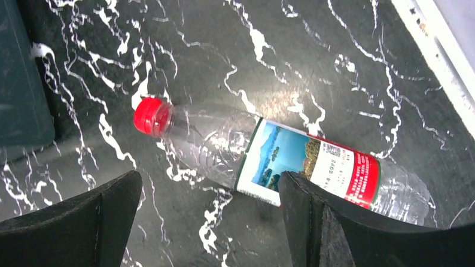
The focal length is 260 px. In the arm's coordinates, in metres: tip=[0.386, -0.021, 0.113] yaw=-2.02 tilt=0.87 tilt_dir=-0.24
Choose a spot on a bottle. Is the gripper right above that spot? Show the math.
Bottle: pixel (239, 148)
Going straight down, the gripper lands at: (225, 167)
Gap right in the image ≈ 0.011 m
Gap up in the image ≈ 0.014 m
Image right, in the arm's axes = (cos(yaw), sin(yaw)) = (cos(-2.02), sin(-2.02)) = (-0.434, -0.901)
Image up, in the arm's axes = (-sin(yaw), cos(yaw)) = (0.901, -0.434)
Move = gap right · image right + gap up · image up = 0.011 · (-0.434, -0.901) + 0.014 · (0.901, -0.434) = (0.008, -0.016) m
Goal = tip + move = (0.386, -0.021) + (0.008, -0.016) = (0.394, -0.037) m
Length of the move = √(0.008² + (-0.016)²) = 0.018 m
Lined up (within 0.02 m)? 0.018 < 0.02, so yes
